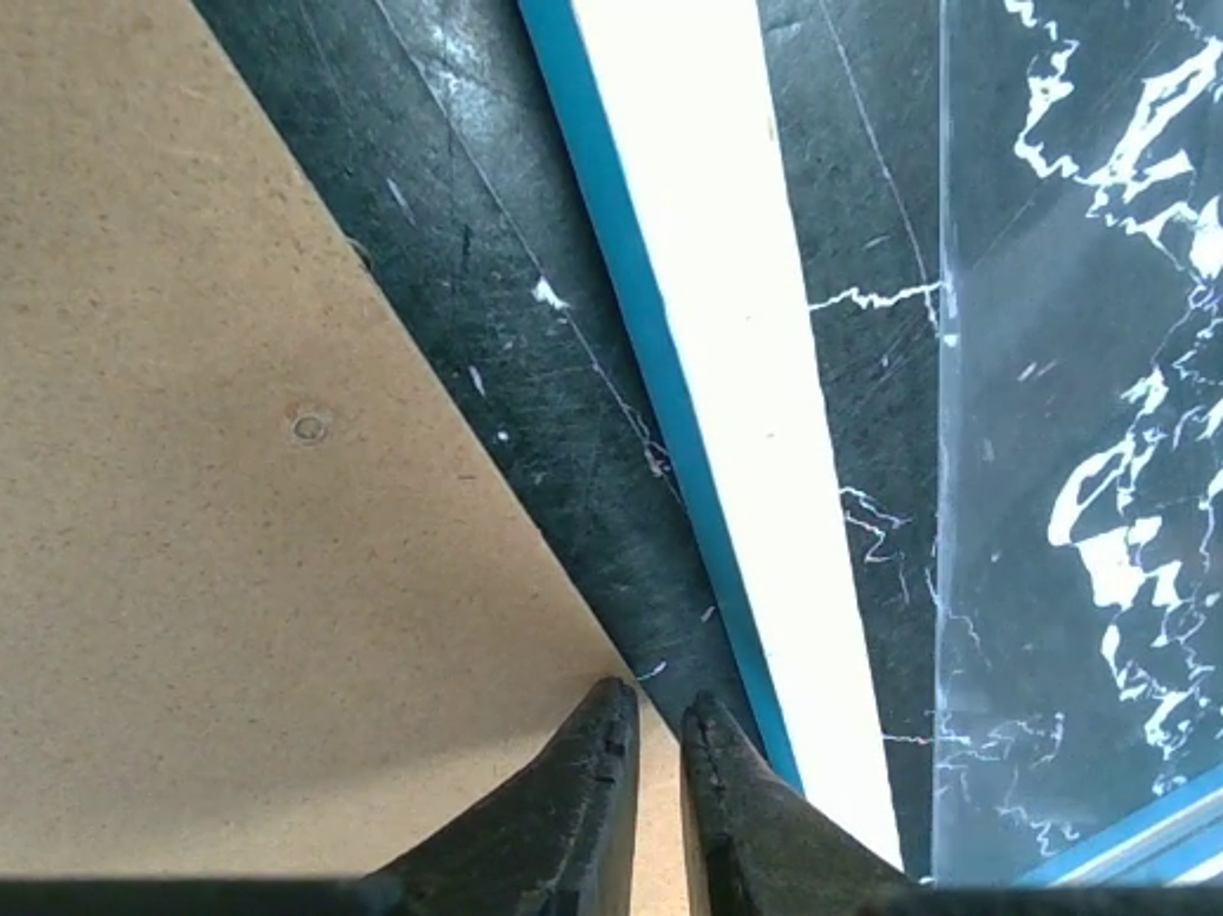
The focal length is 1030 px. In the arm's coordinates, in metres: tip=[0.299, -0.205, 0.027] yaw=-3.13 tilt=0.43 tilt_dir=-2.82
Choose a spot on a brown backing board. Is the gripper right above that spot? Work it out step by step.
Brown backing board: pixel (46, 473)
Going straight down, the gripper lands at: (635, 663)
Offset right in the image: about -0.060 m
Offset up in the image: about 0.055 m
Image right, in the arm's axes = (cos(yaw), sin(yaw)) = (cos(-3.13), sin(-3.13)) = (-1.000, -0.012)
Image up, in the arm's axes = (-sin(yaw), cos(yaw)) = (0.012, -1.000)
Move = offset right * image right + offset up * image up = -0.060 * (-1.000, -0.012) + 0.055 * (0.012, -1.000) = (0.061, -0.054) m
Target = tip + move = (0.299, -0.205) + (0.061, -0.054) = (0.360, -0.259) m
Length of the move = sqrt(0.061^2 + (-0.054)^2) = 0.081 m
Lined up (within 0.02 m)? 0.081 >= 0.02, so no
